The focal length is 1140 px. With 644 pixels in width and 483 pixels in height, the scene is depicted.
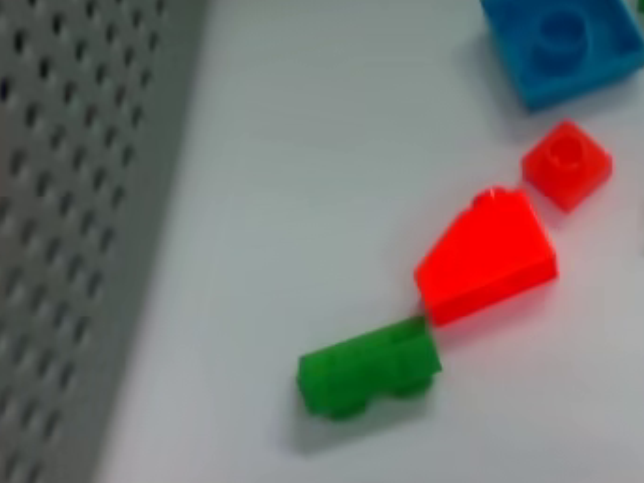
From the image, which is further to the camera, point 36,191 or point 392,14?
point 392,14

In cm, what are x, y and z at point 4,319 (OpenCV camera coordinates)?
(-5.9, 1.4, 21.6)

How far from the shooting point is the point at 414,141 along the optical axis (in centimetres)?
28.6

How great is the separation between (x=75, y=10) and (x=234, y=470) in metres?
0.11

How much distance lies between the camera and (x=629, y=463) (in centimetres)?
24.7

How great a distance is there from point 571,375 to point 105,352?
10.4cm

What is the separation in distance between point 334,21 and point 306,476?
0.12 m

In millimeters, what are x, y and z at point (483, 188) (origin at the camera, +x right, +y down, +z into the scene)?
(40, -13, 277)

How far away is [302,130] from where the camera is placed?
0.967 ft

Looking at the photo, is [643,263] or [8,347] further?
[643,263]

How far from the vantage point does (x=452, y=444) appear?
0.26 meters

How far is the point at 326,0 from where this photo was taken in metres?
0.31

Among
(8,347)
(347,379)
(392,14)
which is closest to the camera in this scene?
(8,347)

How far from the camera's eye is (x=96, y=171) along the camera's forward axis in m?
0.24

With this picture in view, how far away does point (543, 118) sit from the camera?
28.1 cm

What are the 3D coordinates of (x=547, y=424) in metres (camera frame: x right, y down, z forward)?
(0.050, 0.040, 0.254)

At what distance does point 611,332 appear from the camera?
0.26 metres

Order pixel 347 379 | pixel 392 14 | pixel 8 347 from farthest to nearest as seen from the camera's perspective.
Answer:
pixel 392 14 → pixel 347 379 → pixel 8 347

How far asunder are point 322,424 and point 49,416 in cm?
6.3

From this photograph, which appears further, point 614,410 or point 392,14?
point 392,14

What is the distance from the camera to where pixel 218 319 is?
0.28 metres

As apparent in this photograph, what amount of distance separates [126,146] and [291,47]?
66 mm
